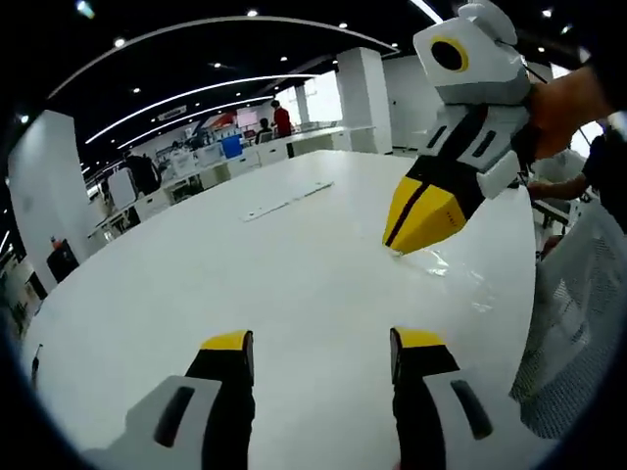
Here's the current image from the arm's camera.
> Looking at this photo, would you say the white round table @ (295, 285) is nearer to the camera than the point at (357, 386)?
No
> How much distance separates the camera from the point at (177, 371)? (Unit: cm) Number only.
17.4
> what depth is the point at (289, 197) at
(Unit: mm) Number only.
593
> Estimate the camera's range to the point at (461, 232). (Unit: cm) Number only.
32.2
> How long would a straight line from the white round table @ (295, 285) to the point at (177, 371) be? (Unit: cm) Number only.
21.2
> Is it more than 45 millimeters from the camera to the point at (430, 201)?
Yes
